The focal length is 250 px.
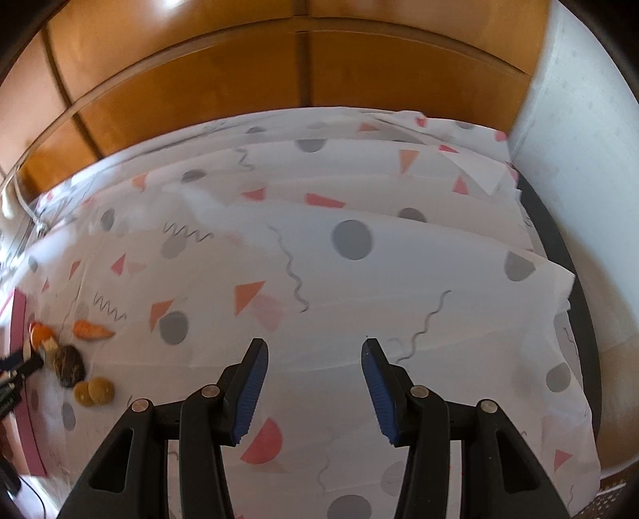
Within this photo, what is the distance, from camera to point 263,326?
0.582 feet

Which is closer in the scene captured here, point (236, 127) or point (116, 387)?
point (116, 387)

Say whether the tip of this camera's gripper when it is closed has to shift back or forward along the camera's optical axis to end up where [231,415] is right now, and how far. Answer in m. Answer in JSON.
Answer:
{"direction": "back", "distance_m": 0.062}

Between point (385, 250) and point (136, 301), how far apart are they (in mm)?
227

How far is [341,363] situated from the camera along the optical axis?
0.534 ft

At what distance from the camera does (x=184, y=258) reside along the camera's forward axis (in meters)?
0.209

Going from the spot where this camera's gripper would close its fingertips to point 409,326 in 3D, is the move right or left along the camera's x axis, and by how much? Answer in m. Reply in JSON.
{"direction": "right", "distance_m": 0.069}

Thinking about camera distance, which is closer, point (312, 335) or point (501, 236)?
point (312, 335)

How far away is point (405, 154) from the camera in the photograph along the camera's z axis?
0.227 metres

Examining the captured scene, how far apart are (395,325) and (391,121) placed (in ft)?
0.861

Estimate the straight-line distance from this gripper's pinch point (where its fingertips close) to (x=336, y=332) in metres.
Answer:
0.046

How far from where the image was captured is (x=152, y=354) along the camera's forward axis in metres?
0.167

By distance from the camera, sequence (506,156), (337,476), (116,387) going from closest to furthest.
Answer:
1. (337,476)
2. (116,387)
3. (506,156)

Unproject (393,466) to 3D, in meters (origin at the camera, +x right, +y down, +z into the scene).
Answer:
(0.055, 0.130, 0.127)

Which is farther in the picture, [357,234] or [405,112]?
[405,112]

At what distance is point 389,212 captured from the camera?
8.79 inches

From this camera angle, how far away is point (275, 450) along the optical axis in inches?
5.35

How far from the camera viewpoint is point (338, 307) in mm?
181

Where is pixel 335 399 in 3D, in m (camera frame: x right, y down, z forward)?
(0.014, 0.081, 0.152)

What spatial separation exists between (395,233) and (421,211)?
3.27 inches

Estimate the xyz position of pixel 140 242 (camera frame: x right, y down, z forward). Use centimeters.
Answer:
(-19.3, -4.1, 22.1)

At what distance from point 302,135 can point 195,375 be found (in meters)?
0.295

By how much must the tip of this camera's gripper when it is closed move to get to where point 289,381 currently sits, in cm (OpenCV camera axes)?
(-1.8, 3.4, 2.9)

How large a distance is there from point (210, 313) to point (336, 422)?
126 mm

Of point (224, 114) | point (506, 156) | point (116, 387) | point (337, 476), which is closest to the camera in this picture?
point (337, 476)

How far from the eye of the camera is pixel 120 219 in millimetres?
232

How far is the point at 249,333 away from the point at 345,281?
0.270 ft
